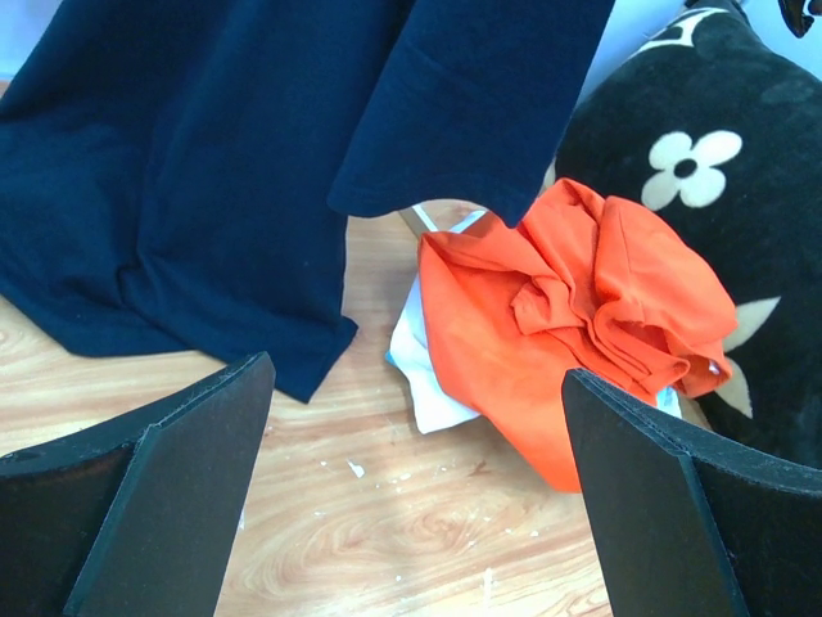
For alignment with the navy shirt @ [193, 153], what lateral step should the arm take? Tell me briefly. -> 6.9 inches left, approximately.
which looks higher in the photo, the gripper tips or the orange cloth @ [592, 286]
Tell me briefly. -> In the photo, the orange cloth @ [592, 286] appears higher than the gripper tips.
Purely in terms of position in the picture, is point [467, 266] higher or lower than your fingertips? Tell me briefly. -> Point [467, 266] is higher in the picture.
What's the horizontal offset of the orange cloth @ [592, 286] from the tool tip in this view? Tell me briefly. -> Approximately 5.7 inches right.
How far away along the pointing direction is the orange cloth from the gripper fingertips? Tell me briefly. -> That'd be 8.5 inches.
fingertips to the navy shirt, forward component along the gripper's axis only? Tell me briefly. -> About 9.7 inches.
